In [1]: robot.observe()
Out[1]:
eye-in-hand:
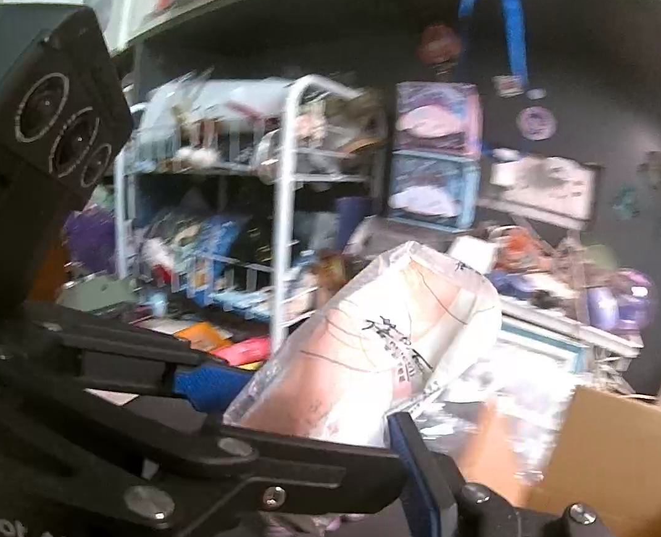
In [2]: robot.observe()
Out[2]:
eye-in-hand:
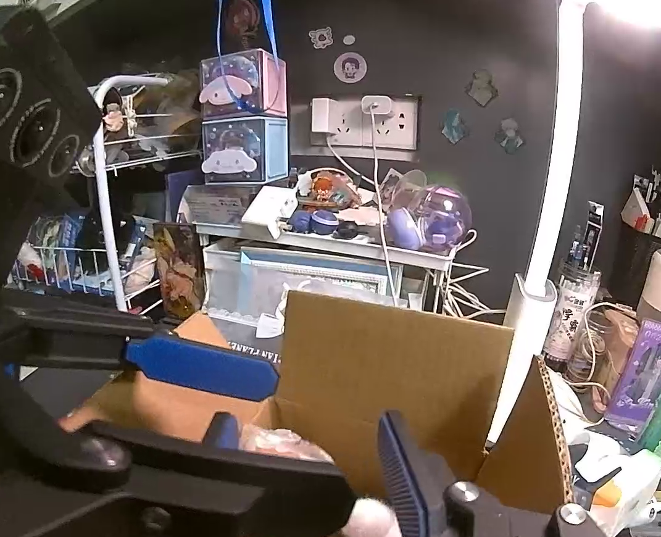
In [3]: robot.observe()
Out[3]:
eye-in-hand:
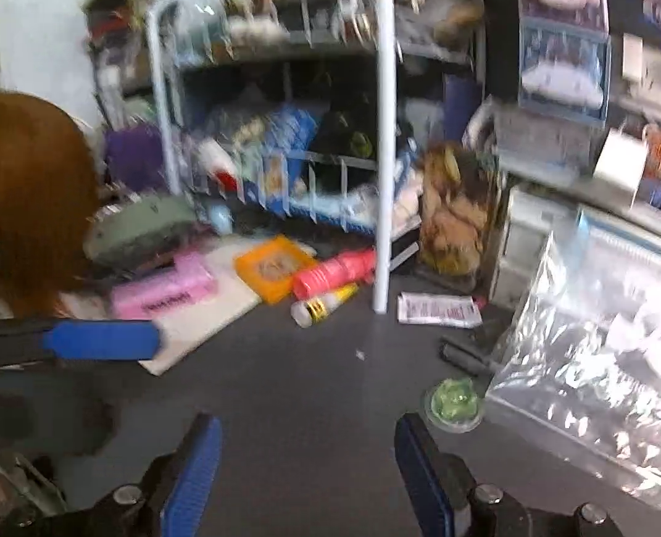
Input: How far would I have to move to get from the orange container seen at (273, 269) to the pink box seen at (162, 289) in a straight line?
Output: 121 mm.
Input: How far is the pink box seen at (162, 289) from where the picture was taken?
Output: 360 mm.
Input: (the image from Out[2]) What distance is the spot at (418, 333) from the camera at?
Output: 200 mm.
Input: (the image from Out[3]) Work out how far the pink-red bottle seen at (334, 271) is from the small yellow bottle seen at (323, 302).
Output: 43 mm.
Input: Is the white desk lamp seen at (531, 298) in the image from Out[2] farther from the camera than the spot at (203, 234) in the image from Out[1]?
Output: No.
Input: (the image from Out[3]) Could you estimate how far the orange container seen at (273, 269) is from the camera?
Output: 410 mm.
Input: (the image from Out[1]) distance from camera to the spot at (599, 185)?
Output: 433 mm.
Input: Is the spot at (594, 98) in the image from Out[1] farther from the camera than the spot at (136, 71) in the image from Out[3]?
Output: No.
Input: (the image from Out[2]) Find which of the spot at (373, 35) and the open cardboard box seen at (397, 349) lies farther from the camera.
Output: The spot at (373, 35).
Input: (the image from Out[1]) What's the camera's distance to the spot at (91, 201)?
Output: 682 mm.
